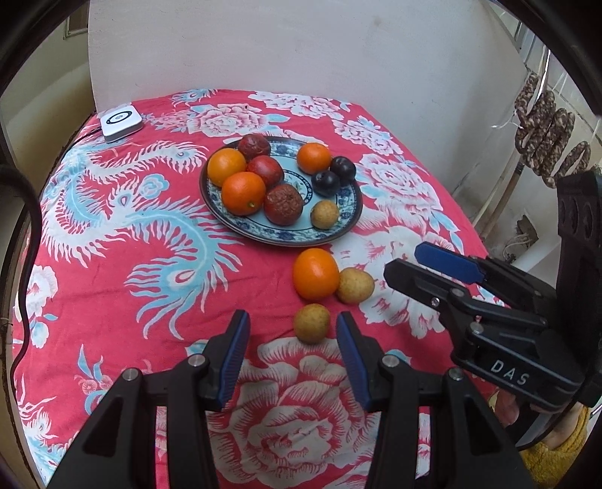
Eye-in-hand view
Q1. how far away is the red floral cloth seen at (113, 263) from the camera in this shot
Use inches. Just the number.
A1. 5.3

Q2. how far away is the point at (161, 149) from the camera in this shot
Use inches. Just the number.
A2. 8.3

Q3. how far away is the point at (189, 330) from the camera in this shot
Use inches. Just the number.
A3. 5.0

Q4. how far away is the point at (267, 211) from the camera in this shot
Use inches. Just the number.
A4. 6.7

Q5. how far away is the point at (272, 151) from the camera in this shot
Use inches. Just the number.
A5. 9.2

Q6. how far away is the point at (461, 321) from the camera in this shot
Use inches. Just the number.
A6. 3.2

